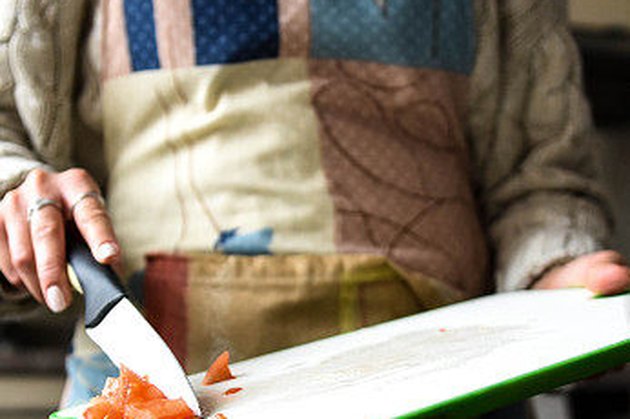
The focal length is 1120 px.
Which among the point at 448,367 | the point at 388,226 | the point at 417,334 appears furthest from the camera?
the point at 388,226

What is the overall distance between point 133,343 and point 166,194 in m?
0.25

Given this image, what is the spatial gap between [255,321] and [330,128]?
16cm

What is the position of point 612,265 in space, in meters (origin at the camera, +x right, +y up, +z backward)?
(0.19, -0.04, -0.73)

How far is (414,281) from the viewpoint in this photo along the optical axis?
0.83 metres

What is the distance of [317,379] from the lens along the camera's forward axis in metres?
0.55

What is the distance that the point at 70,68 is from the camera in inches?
34.7

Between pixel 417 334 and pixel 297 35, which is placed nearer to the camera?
pixel 417 334

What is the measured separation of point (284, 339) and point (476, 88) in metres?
0.28

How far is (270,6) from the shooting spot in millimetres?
866

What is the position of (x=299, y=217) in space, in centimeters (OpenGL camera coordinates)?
(-1, -1, -83)

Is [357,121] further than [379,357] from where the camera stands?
Yes

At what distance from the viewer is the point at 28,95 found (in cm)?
84

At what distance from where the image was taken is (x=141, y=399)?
559mm

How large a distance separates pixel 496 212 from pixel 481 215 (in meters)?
0.02

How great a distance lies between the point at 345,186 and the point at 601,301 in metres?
0.26

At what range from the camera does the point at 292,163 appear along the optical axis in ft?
2.75

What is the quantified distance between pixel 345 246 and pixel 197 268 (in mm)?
109

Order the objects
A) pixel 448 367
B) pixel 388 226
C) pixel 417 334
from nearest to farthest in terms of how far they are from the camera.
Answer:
pixel 448 367
pixel 417 334
pixel 388 226

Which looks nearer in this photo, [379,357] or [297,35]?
[379,357]

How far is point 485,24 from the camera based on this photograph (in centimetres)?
94

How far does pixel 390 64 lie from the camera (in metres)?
0.88

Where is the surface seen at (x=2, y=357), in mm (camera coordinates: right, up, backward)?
(-503, -239, -1793)
